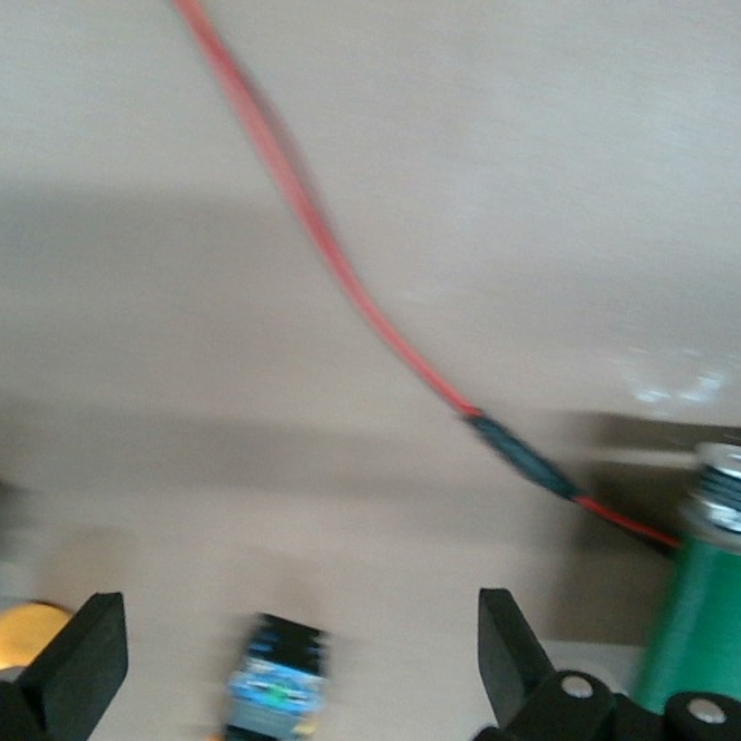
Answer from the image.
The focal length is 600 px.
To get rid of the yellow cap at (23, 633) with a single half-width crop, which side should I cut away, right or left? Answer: Left.
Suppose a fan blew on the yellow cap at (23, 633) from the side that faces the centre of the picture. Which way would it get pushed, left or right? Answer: Left.
